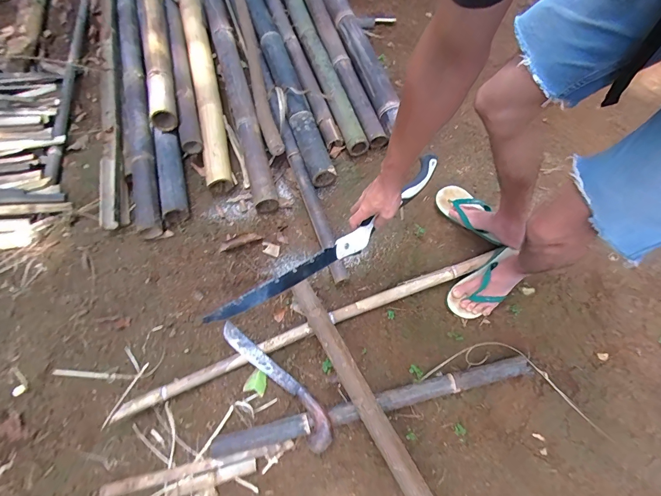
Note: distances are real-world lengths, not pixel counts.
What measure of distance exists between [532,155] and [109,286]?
1143 millimetres

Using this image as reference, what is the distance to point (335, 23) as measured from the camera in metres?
1.32

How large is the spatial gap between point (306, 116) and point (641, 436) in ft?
4.15

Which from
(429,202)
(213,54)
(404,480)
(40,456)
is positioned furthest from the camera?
(213,54)

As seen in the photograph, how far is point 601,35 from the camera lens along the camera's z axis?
52.2 centimetres

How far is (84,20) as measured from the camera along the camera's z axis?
4.533ft

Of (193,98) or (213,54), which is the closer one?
(193,98)

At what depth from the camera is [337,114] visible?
3.783 ft

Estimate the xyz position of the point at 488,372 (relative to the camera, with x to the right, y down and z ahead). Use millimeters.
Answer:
(401, 316, 879)

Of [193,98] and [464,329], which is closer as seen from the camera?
[464,329]

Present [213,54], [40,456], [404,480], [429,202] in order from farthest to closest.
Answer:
[213,54]
[429,202]
[40,456]
[404,480]

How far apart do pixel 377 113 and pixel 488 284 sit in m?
0.66

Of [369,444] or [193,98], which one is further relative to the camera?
[193,98]

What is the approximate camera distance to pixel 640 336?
0.96m

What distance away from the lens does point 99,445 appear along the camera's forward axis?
2.721 feet

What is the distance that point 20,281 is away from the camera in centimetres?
102.5

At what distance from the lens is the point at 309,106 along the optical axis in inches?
47.09

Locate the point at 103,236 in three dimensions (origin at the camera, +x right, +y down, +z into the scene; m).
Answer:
(-0.697, -0.036, 1.062)

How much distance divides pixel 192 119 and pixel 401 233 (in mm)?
789

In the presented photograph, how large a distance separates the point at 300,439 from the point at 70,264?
0.84 meters

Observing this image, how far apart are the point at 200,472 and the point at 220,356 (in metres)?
0.26

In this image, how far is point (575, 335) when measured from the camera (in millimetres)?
966

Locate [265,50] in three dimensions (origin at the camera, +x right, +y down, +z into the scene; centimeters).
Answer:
(-24.3, -73.5, 128.3)
